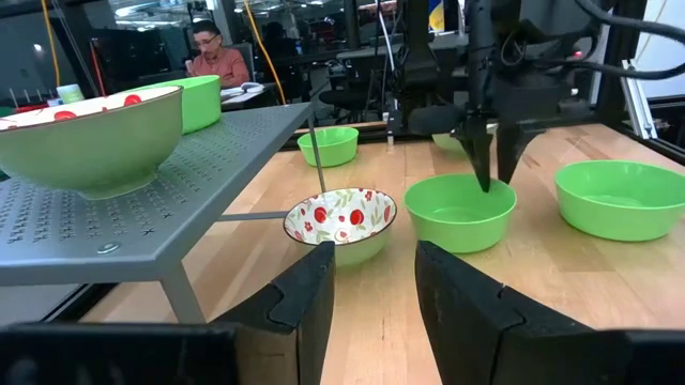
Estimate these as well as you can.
Q1. Which direction along the image's vertical axis must the gripper shift to point at the plain green mini bowl @ (200, 107)? Tell me briefly.
A1. Up, in its own frame.

Q2. Tell me the along-axis distance from the gripper's tips to the plain green mini bowl @ (200, 107). Tell me briefly.
A2. Roughly 28.5 centimetres.

Q3. from the fingertips, is the patterned bowl @ (346, 215) under 20 centimetres away
Reply YES or NO.
A3. NO

Q4. Quick one: is the plain green mini bowl @ (200, 107) leftward of the tool tip? Reply YES or NO.
A4. YES

